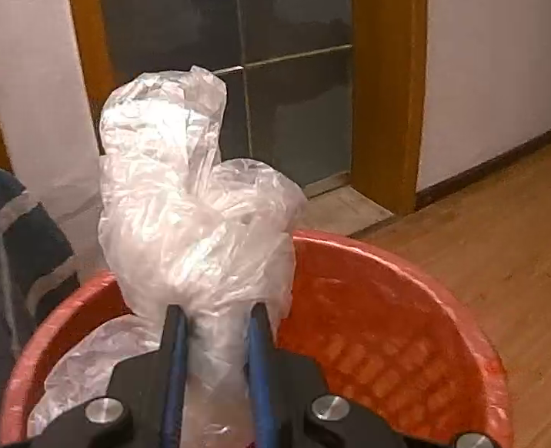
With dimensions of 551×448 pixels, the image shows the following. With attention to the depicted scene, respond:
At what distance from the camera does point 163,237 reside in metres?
0.132

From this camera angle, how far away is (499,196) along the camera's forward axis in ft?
5.990

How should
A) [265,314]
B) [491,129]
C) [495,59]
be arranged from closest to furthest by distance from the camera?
[265,314]
[495,59]
[491,129]

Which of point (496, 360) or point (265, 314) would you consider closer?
point (265, 314)

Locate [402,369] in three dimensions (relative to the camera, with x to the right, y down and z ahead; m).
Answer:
(0.095, 0.106, 0.329)

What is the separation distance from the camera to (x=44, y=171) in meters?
0.950

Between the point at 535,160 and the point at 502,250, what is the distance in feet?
2.756

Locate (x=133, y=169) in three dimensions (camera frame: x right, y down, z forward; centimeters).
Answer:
(-4.6, -1.8, 14.9)

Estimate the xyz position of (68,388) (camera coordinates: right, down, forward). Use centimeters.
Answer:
(-6.2, 5.1, 12.8)

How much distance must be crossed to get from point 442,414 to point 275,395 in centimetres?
23.8

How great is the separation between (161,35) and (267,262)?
1.289 m

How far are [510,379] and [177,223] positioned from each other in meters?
1.216

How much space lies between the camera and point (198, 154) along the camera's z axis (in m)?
0.148

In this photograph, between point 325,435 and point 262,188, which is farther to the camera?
point 262,188

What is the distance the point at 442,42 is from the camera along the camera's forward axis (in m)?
1.463

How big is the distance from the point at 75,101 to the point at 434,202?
138.1cm

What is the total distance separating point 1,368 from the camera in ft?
0.890

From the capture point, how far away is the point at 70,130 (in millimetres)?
943

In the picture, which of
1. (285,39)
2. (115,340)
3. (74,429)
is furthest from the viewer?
(285,39)

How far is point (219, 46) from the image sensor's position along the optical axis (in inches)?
53.58

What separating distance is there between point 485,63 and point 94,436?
1908 millimetres

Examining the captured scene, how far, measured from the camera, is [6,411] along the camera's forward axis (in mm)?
218

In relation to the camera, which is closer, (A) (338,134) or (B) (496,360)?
(B) (496,360)
